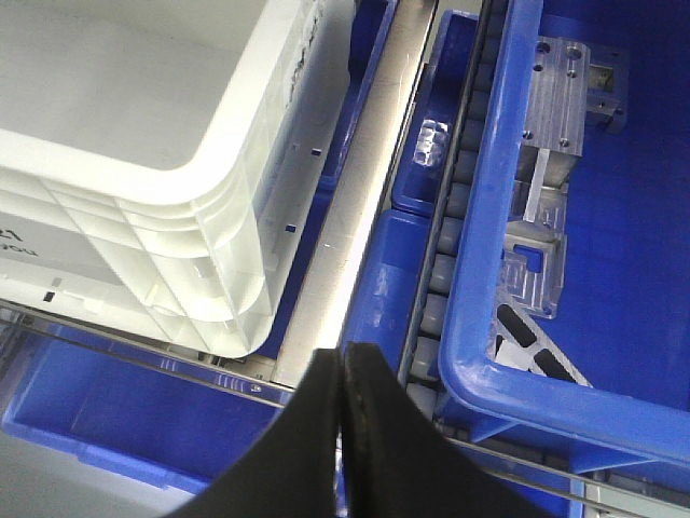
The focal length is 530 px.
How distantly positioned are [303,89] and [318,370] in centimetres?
27.6

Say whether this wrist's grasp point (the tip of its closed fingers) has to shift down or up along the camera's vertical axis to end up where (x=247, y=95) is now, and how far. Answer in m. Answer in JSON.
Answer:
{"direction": "up", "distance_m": 0.086}

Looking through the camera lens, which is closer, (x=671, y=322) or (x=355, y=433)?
(x=355, y=433)

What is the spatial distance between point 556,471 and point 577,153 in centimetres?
23.5

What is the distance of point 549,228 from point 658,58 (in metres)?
0.263

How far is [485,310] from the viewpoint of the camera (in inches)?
9.44

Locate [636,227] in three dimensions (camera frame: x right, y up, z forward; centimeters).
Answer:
(24.6, 1.2, 45.9)

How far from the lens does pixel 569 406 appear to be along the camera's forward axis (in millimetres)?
222

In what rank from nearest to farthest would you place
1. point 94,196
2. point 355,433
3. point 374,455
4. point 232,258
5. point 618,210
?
point 374,455, point 355,433, point 94,196, point 232,258, point 618,210

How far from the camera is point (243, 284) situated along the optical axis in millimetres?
296

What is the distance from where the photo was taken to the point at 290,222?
419 mm

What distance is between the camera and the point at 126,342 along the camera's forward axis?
37.8 cm

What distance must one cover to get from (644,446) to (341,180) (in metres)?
0.275

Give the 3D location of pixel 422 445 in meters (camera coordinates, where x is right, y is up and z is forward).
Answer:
(0.011, -0.029, 0.077)

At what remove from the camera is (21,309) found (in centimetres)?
37.5

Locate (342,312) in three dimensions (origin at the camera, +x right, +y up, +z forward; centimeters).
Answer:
(-0.3, -5.0, 37.4)

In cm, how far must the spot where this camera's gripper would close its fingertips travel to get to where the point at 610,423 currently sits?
15.2

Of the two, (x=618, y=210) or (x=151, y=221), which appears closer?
(x=151, y=221)

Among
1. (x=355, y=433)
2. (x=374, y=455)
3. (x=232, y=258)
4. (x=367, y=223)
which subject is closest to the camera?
(x=374, y=455)

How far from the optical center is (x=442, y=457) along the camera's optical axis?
7.4cm

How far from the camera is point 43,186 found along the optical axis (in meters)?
0.201

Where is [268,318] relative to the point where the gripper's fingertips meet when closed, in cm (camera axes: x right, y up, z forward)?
(-5.5, -2.5, 25.5)

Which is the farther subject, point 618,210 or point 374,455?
point 618,210

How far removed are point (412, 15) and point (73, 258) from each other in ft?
1.263

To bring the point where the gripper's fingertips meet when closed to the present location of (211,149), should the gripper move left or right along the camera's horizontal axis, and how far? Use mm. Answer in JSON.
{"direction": "left", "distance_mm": 49}

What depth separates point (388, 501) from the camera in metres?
0.063

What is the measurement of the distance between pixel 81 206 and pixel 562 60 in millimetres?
419
